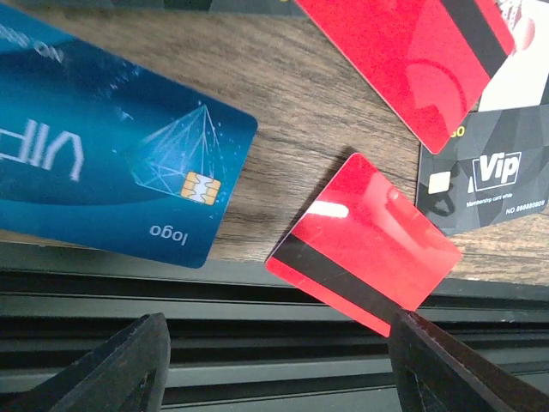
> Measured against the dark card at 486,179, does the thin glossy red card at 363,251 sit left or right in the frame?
Left
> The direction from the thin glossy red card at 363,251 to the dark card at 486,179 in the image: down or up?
Up
